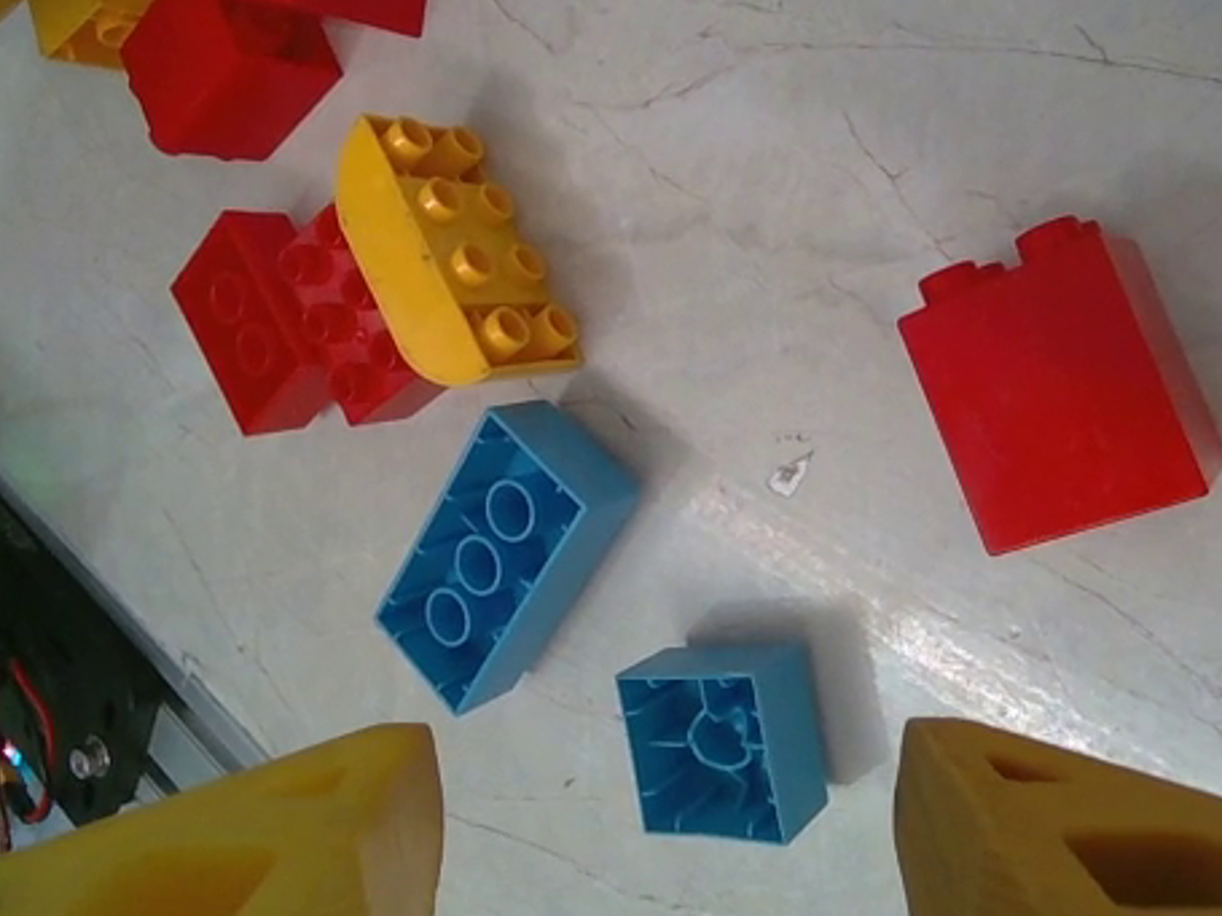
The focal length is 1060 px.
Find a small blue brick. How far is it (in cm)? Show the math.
Location: (723, 737)
Edges: (709, 648), (741, 839)
Apparent size = √((741 - 709)² + (839 - 648)²) = 194 px
Physical size ≈ 3.5 cm
Distance = focal length · physical size / apparent size = 1060 · 3.5 / 194 = 19.1 cm
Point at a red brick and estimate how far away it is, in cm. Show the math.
Location: (1059, 385)
Edges: (1012, 264), (1114, 521)
Apparent size = √((1114 - 1012)² + (521 - 264)²) = 277 px
Physical size ≈ 3.9 cm
Distance = focal length · physical size / apparent size = 1060 · 3.9 / 277 = 14.9 cm
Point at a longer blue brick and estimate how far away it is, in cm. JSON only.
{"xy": [506, 554], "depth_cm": 22.3}
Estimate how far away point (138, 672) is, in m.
0.337
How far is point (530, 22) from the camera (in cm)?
23.4
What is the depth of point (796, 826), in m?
0.193
